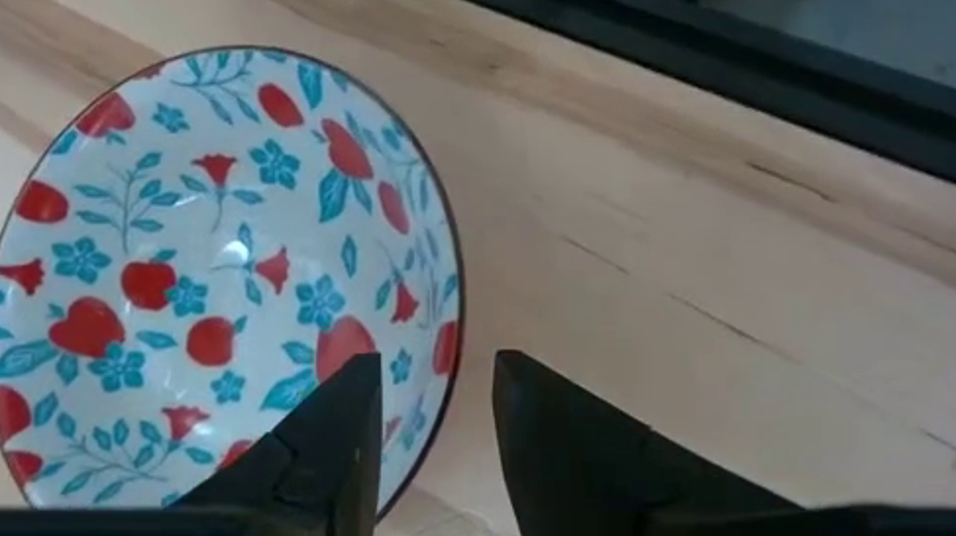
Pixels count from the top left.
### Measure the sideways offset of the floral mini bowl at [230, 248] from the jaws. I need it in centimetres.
left 5.6cm

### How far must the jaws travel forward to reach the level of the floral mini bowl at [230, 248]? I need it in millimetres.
82mm

